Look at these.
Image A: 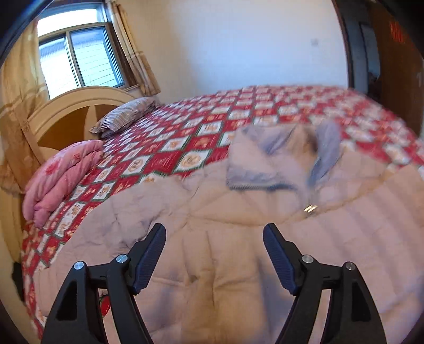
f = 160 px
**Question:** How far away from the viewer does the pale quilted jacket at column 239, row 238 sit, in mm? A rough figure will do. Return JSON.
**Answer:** {"answer_mm": 167}

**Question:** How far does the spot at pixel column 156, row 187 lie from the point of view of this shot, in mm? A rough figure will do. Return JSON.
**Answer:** {"answer_mm": 252}

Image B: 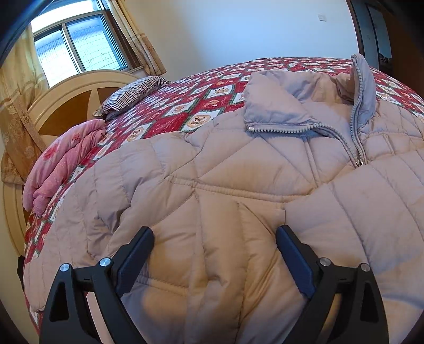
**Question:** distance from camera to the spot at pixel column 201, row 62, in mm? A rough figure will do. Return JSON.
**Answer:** {"answer_mm": 1557}

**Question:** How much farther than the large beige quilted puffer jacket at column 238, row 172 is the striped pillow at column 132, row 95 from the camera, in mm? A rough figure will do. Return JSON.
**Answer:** {"answer_mm": 799}

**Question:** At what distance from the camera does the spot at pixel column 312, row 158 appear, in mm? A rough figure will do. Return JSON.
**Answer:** {"answer_mm": 119}

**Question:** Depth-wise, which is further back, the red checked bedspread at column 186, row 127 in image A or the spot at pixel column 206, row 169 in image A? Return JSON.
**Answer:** {"answer": "red checked bedspread at column 186, row 127 in image A"}

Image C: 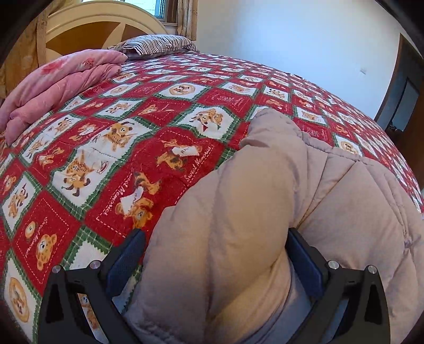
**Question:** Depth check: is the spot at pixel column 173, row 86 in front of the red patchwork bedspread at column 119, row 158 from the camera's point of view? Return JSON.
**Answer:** {"answer": false}

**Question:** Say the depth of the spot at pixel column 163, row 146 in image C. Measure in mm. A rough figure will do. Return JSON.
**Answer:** {"answer_mm": 179}

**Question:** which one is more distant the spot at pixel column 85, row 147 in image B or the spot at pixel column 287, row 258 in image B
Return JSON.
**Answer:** {"answer": "spot at pixel column 85, row 147 in image B"}

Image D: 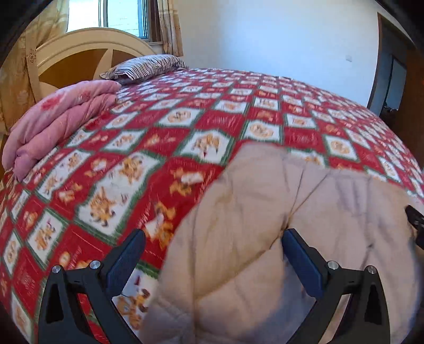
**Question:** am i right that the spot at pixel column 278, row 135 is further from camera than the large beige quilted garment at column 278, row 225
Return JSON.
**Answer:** {"answer": true}

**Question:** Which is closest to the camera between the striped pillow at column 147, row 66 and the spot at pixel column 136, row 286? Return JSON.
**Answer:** {"answer": "spot at pixel column 136, row 286"}

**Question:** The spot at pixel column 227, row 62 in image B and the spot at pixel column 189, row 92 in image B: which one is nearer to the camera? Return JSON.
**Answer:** {"answer": "spot at pixel column 189, row 92 in image B"}

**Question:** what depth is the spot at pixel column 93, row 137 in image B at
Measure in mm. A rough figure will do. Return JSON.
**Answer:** {"answer_mm": 566}

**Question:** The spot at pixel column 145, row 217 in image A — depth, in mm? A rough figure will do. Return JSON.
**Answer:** {"answer_mm": 212}

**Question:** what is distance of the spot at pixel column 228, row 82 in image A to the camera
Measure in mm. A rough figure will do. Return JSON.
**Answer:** {"answer_mm": 1682}

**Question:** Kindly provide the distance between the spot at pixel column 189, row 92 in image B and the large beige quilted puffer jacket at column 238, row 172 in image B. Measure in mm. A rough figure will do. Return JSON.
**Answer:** {"answer_mm": 556}

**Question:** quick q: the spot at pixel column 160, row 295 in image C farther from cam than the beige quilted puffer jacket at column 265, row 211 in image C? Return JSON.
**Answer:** {"answer": false}

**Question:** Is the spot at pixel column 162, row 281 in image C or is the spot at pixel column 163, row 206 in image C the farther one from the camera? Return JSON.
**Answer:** {"answer": "spot at pixel column 163, row 206 in image C"}

